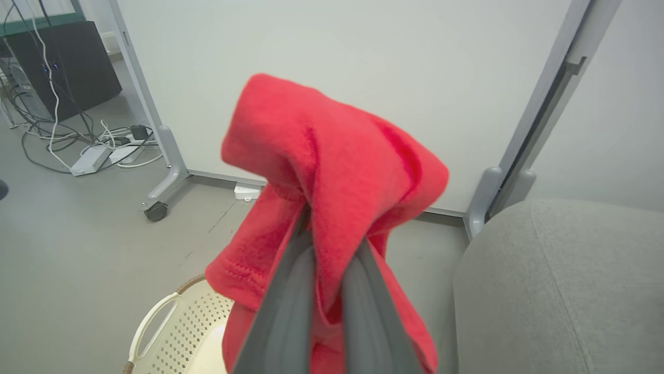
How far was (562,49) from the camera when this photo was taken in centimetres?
44.4

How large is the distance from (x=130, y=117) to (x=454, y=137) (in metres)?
1.629

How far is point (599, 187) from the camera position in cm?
57.9

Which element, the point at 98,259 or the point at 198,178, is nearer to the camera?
the point at 98,259

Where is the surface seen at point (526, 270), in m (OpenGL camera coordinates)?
(0.243, -0.106, -0.304)

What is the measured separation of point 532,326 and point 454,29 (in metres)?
0.493

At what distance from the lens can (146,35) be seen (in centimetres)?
61.6

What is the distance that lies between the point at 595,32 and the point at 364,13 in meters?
0.417

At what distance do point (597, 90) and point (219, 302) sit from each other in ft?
2.843

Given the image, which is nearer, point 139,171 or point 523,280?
point 523,280

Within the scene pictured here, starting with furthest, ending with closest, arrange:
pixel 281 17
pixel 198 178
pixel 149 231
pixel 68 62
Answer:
pixel 68 62
pixel 198 178
pixel 149 231
pixel 281 17

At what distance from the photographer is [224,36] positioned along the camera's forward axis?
22.63 inches

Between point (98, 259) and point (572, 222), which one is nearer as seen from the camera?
point (572, 222)

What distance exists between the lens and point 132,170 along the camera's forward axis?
1004mm

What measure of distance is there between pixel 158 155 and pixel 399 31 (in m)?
1.082

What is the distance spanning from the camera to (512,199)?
65.4 cm

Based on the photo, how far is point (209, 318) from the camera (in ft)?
1.685

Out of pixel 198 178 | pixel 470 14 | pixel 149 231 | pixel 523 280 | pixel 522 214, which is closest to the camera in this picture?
pixel 523 280

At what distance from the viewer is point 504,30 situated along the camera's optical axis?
17.75 inches

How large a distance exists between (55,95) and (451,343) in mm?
2000

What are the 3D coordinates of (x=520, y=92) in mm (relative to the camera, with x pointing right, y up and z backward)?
(391, 189, -505)

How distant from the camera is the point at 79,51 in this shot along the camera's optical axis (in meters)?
1.360

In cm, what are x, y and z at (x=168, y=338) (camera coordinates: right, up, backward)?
(-27.9, -26.7, -42.7)
